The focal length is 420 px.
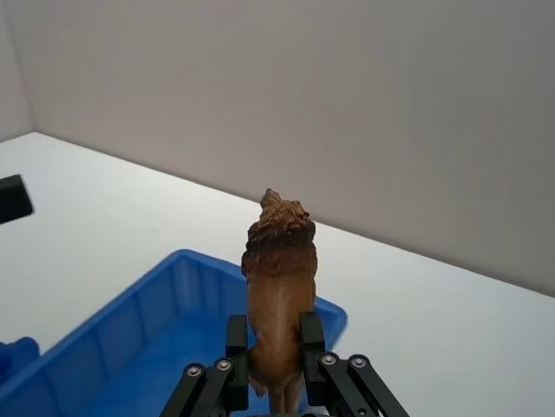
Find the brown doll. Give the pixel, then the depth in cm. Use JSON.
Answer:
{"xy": [279, 272], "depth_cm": 17.5}

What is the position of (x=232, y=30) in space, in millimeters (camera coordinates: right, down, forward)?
(-58, -227, 542)

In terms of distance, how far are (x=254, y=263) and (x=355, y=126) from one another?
14.79 inches

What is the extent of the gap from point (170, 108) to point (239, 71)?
14.8 cm

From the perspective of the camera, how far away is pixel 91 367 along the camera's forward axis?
32.6 centimetres

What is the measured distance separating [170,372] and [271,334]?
0.241 m

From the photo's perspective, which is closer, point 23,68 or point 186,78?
point 186,78

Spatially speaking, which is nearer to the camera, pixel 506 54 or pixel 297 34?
pixel 506 54

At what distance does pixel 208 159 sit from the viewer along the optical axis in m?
0.658

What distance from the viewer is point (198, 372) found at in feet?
0.465

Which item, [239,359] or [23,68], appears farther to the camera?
[23,68]

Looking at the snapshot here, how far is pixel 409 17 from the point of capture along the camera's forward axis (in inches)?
17.28

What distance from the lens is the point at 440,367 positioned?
392 millimetres

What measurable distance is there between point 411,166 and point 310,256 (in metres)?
0.362

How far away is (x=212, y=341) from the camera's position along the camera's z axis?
39.7 cm

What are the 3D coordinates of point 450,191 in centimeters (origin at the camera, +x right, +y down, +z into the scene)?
(19.9, -1.9, 49.6)

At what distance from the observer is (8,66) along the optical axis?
0.774 metres

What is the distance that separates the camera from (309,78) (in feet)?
1.706
